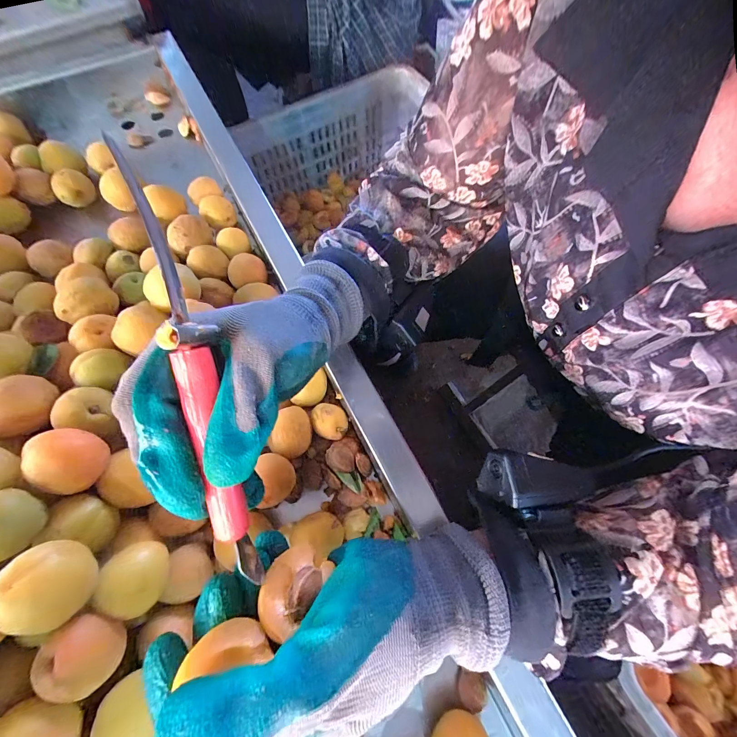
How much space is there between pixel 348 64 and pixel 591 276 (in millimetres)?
798

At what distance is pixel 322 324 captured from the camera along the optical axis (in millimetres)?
202

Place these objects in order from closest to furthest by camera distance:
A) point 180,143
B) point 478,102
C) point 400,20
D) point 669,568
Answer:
1. point 669,568
2. point 478,102
3. point 180,143
4. point 400,20

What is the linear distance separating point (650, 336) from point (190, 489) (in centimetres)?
26.5

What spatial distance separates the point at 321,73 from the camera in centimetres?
70.3

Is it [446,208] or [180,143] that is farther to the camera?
[180,143]

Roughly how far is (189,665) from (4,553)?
142 mm

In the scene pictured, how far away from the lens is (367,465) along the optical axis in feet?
0.933

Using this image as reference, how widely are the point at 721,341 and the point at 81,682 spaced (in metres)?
0.377

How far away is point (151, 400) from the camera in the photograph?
140 millimetres

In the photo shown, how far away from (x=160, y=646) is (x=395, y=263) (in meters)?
0.272

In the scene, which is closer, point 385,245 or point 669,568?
point 669,568

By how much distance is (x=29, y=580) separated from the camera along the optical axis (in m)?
0.176

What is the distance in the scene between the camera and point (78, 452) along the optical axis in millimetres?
223

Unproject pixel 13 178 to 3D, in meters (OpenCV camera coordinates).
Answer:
(-0.373, -0.200, 0.351)

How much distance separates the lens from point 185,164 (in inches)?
17.27

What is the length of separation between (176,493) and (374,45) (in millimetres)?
964

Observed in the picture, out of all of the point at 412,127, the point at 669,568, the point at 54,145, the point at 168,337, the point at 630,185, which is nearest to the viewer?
the point at 168,337

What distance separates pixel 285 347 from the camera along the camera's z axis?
164 mm

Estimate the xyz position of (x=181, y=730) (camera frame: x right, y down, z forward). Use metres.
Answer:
(-0.067, 0.129, 0.118)

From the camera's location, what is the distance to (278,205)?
71.2cm

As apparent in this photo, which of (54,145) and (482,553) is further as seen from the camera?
(54,145)

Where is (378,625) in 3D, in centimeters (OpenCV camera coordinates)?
(0.4, 10.5, 13.6)
